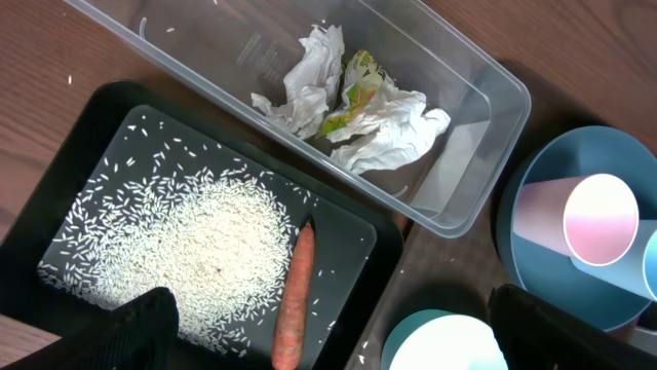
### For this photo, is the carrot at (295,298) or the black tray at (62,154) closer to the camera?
the black tray

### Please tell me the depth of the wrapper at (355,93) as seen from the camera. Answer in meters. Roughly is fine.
0.26 metres

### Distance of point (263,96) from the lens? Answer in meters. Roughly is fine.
0.30 metres

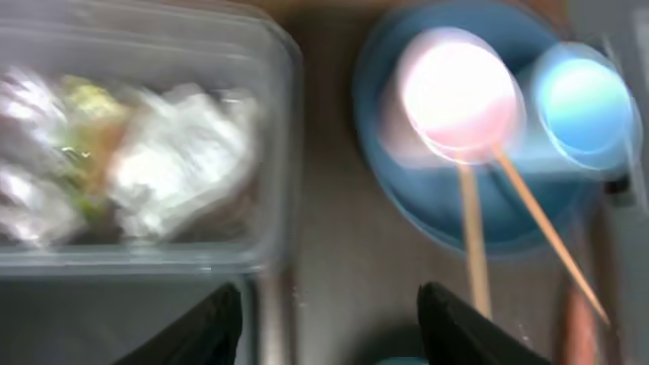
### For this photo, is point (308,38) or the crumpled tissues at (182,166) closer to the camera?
the crumpled tissues at (182,166)

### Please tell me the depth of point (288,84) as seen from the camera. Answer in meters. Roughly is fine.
0.27 metres

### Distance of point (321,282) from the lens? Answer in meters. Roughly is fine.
0.25 metres

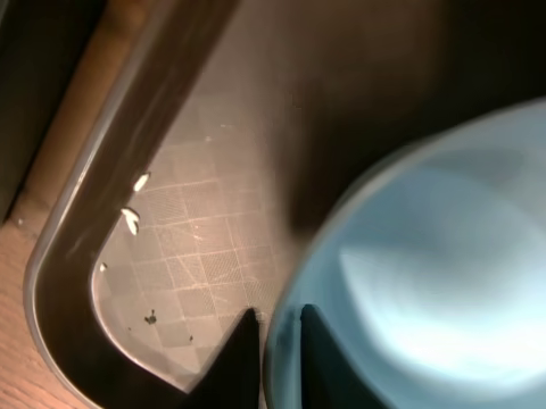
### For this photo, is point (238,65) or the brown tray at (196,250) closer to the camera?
point (238,65)

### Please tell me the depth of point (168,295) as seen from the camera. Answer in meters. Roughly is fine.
0.14 metres

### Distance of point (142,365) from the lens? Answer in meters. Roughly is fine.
0.15 metres

